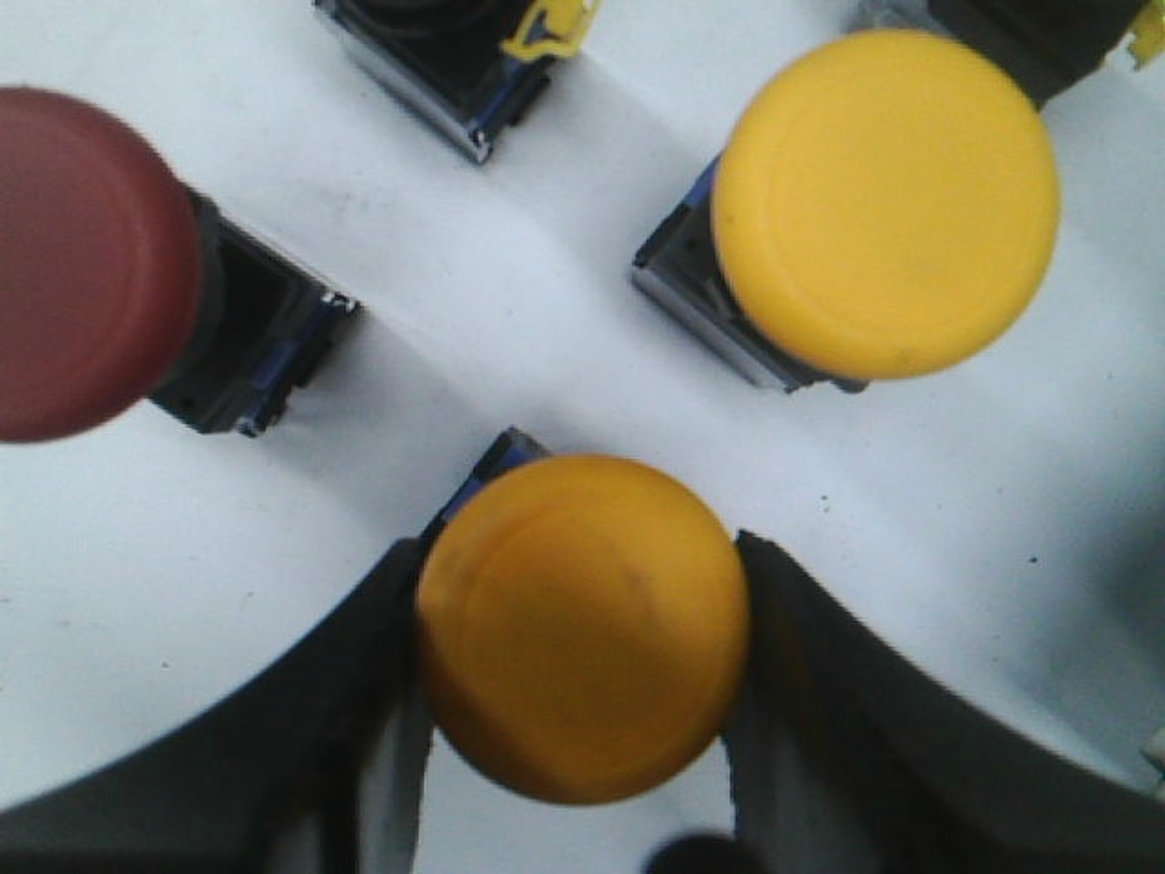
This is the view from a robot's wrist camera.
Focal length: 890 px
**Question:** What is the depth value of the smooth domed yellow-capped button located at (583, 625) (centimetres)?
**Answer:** 9.9 centimetres

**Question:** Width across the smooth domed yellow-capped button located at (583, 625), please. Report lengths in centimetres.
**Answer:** 3.8 centimetres

